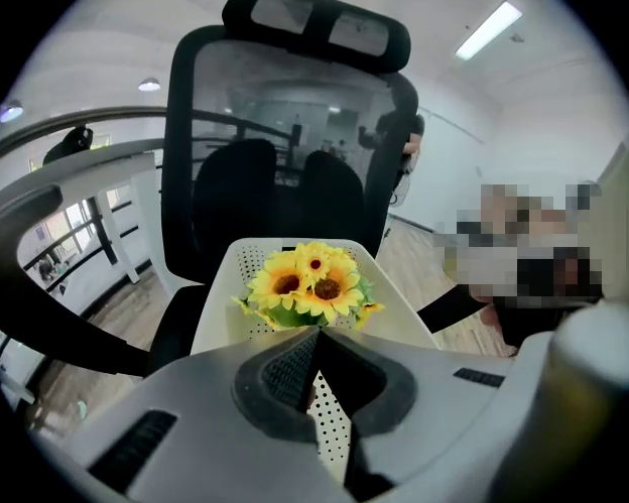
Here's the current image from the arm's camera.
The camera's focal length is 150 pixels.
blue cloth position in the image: No blue cloth in view.
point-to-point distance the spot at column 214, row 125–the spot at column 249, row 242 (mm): 207
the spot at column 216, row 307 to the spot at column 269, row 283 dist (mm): 74
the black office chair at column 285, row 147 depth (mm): 227
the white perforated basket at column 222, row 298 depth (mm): 183
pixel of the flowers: column 307, row 284
